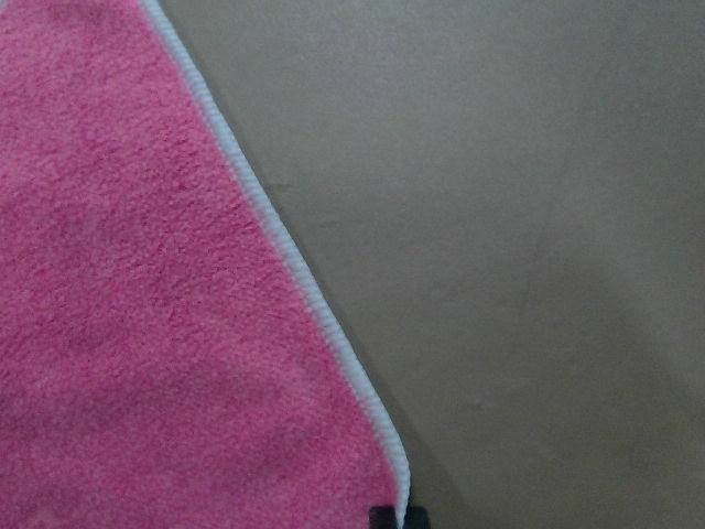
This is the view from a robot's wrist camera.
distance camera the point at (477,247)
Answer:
It's about 15.9 cm away.
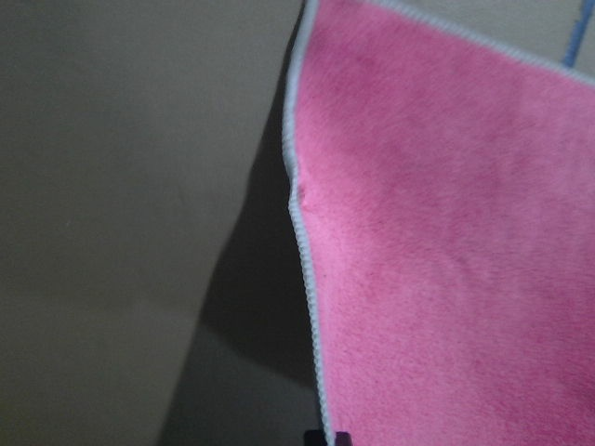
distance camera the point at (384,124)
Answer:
It's about 22.6 cm away.
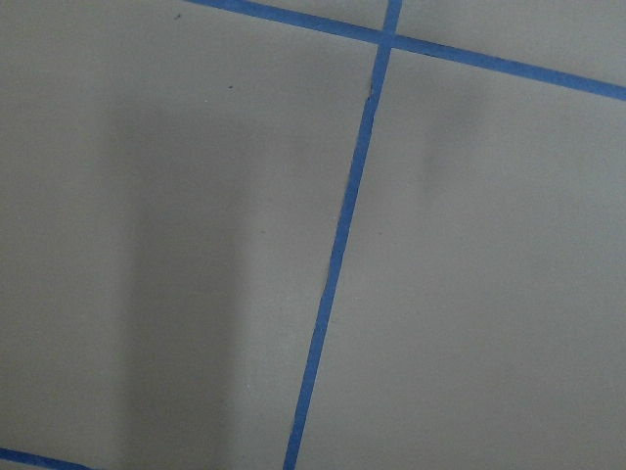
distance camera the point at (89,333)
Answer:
It's about 37.0 cm away.
